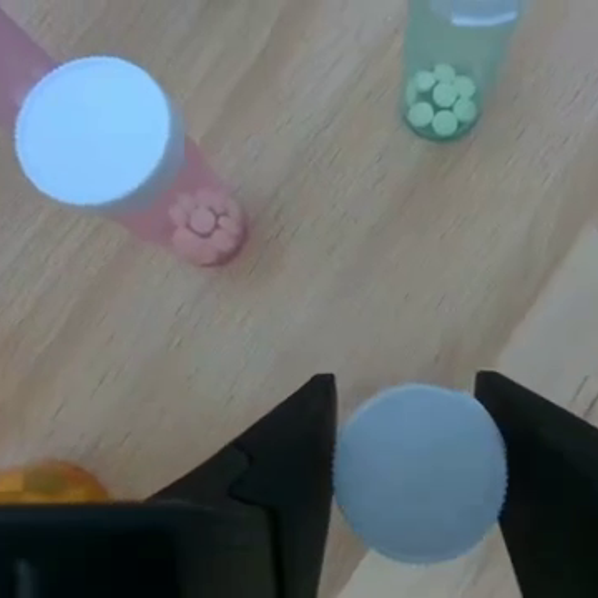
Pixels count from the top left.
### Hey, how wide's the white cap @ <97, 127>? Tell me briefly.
The physical width of the white cap @ <97, 127> comes out to 1.0 inches.

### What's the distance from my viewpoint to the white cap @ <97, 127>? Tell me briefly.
The white cap @ <97, 127> appears at a camera distance of 3.4 inches.

